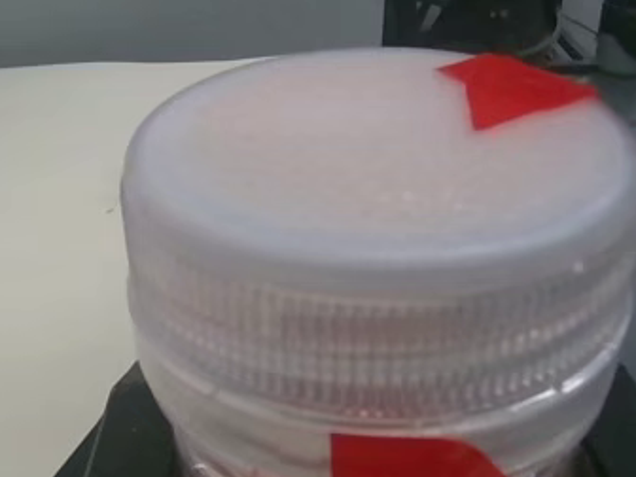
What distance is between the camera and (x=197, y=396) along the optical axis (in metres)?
0.057

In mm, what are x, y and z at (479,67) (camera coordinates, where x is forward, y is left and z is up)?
(70, -15, 16)

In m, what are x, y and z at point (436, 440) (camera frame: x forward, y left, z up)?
(0.054, -0.009, -0.015)

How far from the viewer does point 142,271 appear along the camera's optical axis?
57mm

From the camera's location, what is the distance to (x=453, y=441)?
5.5 centimetres

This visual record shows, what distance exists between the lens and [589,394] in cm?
6.1

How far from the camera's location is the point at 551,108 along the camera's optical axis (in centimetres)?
6.5

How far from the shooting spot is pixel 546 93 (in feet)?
0.219

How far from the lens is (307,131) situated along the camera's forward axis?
62 mm

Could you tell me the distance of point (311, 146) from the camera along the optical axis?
0.061m

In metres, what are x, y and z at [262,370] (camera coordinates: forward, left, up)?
(0.053, 0.004, -0.010)

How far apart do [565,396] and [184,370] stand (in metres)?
0.030

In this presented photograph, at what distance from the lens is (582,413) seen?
61mm
